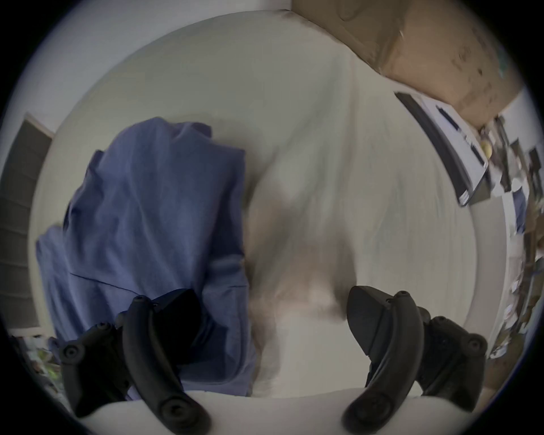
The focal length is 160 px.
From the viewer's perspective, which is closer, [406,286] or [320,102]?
[406,286]

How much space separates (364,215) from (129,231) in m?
0.155

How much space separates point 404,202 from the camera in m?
0.095

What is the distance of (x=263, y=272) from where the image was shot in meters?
0.086

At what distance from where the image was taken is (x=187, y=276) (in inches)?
3.05

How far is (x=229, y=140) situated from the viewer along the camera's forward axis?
101 millimetres

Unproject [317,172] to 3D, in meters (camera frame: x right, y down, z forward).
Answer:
(0.029, -0.029, 0.097)

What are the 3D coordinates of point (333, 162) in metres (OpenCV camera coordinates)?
(0.041, -0.037, 0.098)

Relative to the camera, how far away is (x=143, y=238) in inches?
3.19

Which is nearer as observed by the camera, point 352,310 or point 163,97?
point 352,310

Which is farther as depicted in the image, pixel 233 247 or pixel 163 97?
pixel 163 97

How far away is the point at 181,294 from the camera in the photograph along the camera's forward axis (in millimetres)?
71

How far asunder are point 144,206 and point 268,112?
11.0 cm

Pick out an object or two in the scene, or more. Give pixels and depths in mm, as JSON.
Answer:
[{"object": "shirt", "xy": [153, 211], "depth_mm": 81}]

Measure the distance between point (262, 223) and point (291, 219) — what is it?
0.055ft

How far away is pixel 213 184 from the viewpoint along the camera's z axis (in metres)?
0.078

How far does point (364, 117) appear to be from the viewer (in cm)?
10.8
